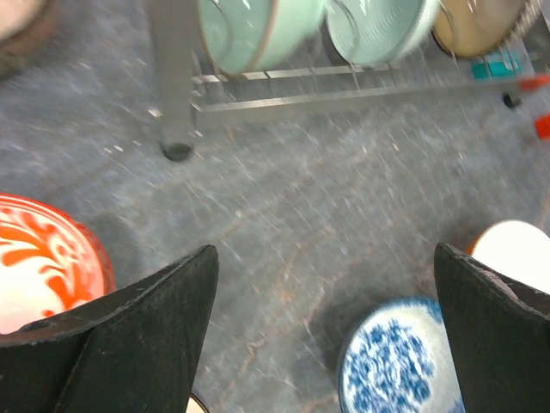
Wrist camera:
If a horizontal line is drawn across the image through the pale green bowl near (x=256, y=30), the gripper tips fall below it.
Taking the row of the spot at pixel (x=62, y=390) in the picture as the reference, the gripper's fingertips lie above it.
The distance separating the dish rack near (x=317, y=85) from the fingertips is 249 mm.
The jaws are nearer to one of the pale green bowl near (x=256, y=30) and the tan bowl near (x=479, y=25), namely the pale green bowl.
